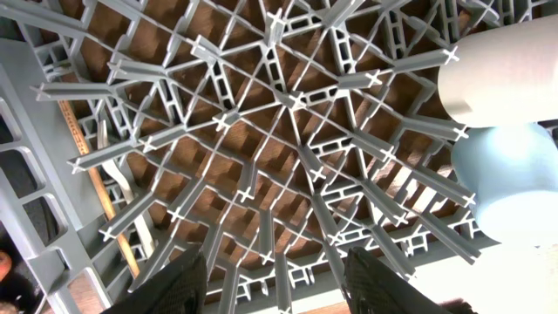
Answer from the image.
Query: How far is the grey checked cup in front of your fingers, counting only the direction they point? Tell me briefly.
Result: I can't spot any grey checked cup.
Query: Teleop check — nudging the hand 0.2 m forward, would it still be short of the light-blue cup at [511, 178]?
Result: no
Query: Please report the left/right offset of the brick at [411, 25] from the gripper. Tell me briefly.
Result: I don't see any brick in this image.
